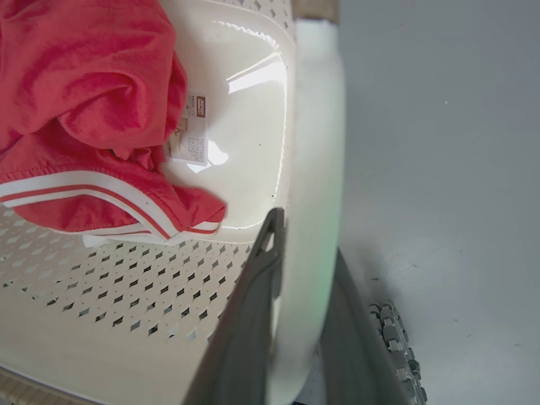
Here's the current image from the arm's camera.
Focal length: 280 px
How far away from the viewer does the surface at [51, 85] sit?
a) 5.9 cm b) 16.8 cm c) 9.9 cm
Answer: b)
how far away is the surface at [128, 198] from the surface at [121, 139]
a) 6.4 cm b) 4.4 cm
Answer: b)
does the surface at [121, 139] sit further than 9 cm away from the lens
a) No b) Yes
Answer: b)
